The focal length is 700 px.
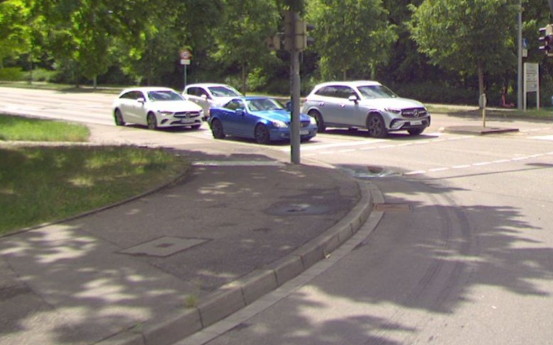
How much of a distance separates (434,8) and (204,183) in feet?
66.2

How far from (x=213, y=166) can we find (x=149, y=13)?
215 inches

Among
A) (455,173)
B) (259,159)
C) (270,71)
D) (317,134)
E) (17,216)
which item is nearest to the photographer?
(17,216)

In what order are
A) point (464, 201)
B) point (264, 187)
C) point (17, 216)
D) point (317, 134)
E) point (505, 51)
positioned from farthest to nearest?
point (505, 51)
point (317, 134)
point (264, 187)
point (464, 201)
point (17, 216)

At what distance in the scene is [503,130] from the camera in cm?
2110

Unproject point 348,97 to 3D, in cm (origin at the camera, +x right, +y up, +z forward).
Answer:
(225, 224, 2179)

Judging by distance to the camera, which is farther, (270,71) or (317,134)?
(270,71)

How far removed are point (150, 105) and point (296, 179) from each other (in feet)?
50.1

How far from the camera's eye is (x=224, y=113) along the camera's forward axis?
21597mm

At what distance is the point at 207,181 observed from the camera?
10.7 m

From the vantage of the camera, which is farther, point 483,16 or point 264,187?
point 483,16

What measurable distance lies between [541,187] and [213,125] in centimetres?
1319

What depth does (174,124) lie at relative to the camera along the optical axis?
24.9 metres

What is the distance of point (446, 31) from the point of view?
29.8 meters

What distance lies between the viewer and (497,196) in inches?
382

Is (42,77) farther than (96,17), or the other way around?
(42,77)

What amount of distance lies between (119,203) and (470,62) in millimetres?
25601

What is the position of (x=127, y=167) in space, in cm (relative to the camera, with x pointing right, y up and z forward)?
(-228, 10, 1154)

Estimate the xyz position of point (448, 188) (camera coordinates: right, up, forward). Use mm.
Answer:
(2598, -246, 10495)

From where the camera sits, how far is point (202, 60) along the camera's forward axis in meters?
56.4

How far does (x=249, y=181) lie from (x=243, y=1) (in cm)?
3292

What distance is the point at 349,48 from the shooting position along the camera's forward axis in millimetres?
35613

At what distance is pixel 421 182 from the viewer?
36.4ft
